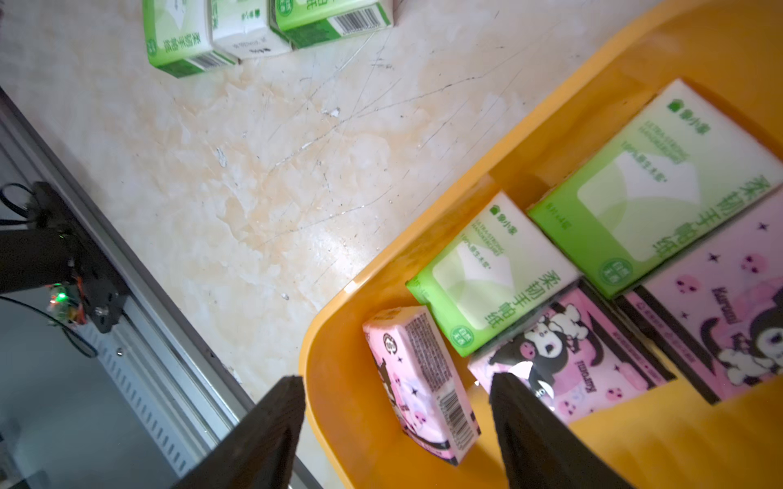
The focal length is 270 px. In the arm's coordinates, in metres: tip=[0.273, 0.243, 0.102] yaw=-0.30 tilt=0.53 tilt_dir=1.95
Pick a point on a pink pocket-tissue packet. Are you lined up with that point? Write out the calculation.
Pink pocket-tissue packet: pixel (419, 382)
Going straight down, the gripper lands at: (426, 340)
Gap right in the picture ≈ -0.003 m
Gap up in the picture ≈ -0.019 m
Picture right, in the arm's axes = (cos(yaw), sin(yaw)) = (cos(-0.30), sin(-0.30)) = (0.955, -0.296)
Picture up, in the arm's axes = (-sin(yaw), cos(yaw)) = (0.296, 0.955)
Move = gap right × picture right + gap up × picture up = -0.003 × (0.955, -0.296) + (-0.019) × (0.296, 0.955) = (-0.008, -0.017) m
New position = tip + move = (0.273, 0.243) + (-0.008, -0.017) = (0.265, 0.226) m
Length of the move = √((-0.008)² + (-0.017)²) = 0.019 m
Lined up (within 0.02 m)? 0.019 < 0.02, so yes
